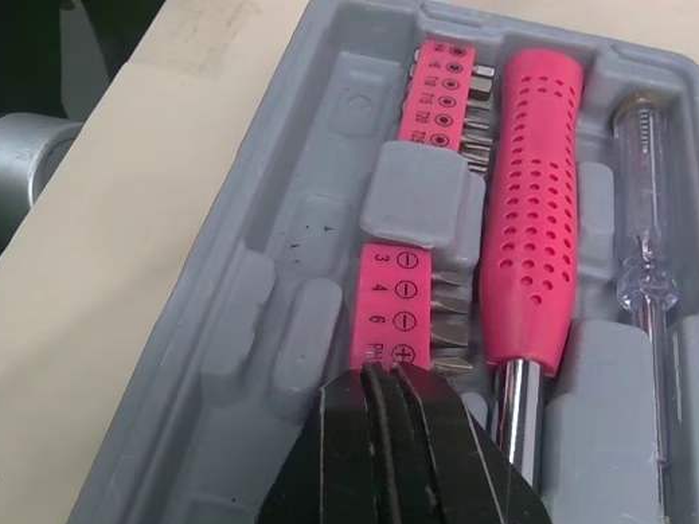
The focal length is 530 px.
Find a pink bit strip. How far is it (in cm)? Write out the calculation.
Pixel: (395, 316)
Edge pixels: (356, 306), (430, 306)
Apparent span = 430 − 356 = 74 px
Actual span ≈ 1.5 cm
Depth = focal length × actual span / apparent span = 530 × 1.5 / 74 = 10.7 cm
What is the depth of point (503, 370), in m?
0.107
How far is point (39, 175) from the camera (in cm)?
22.3
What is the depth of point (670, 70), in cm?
14.8
